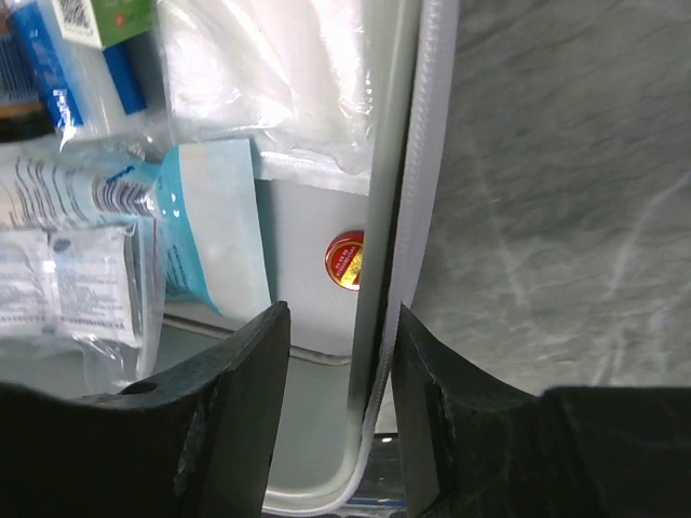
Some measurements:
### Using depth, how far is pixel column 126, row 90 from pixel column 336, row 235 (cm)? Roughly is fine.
10

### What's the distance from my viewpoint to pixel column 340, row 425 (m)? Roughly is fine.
0.18

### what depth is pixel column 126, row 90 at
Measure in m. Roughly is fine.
0.16

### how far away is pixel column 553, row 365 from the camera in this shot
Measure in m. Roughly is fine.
0.20

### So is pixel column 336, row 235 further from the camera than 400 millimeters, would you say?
nope

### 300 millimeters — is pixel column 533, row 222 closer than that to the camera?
yep

